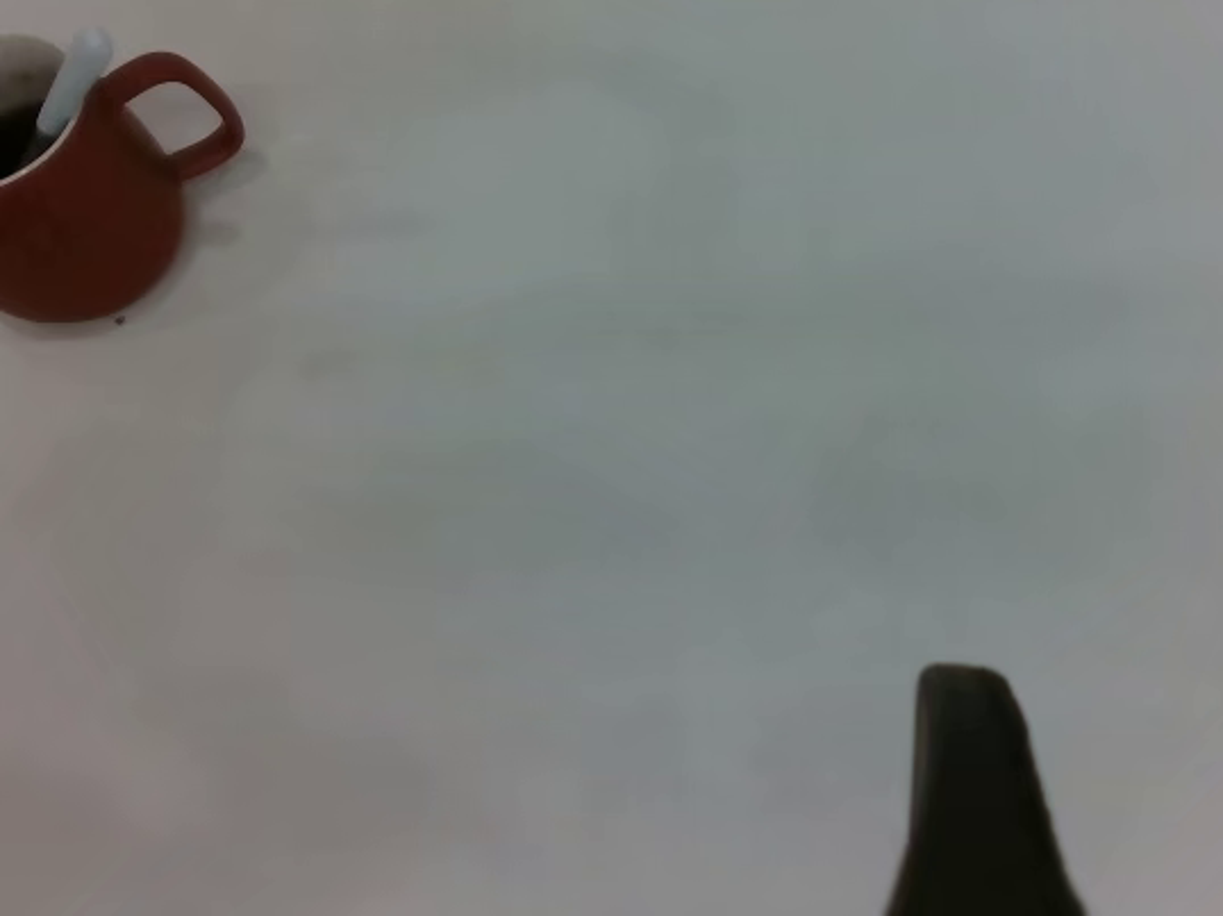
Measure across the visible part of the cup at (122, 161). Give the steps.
True size: about 12.1 cm
Edge pixels: (38, 322), (177, 56)
Size in the image = sqrt((177 - 38)^2 + (322 - 56)^2) = 300 px
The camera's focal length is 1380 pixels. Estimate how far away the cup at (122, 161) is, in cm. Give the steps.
Depth = focal length * true size / size in the image = 1380 * 12.1 / 300 = 55.7 cm
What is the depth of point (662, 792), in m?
0.473
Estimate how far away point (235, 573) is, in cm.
51.7
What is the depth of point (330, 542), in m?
0.522
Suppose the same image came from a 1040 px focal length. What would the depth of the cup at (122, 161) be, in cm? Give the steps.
Depth = focal length * true size / size in the image = 1040 * 12.1 / 300 = 41.9 cm
